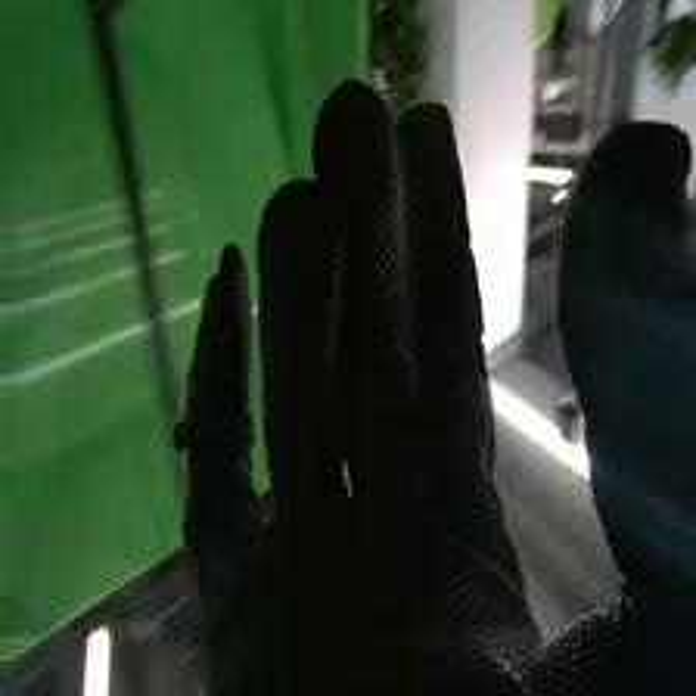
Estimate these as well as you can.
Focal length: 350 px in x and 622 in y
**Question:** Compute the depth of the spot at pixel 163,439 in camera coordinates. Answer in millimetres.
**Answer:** 1283 mm, roughly.

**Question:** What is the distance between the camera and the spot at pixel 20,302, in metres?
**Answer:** 1.015 m from the camera.

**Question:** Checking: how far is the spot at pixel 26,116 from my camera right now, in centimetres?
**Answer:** The depth is 96.6 cm.

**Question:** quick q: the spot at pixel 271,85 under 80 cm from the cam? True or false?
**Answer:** false

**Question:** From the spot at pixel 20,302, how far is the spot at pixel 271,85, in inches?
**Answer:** My estimate is 32.9 in.

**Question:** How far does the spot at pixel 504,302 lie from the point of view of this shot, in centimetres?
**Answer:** 281.5 cm from the camera.

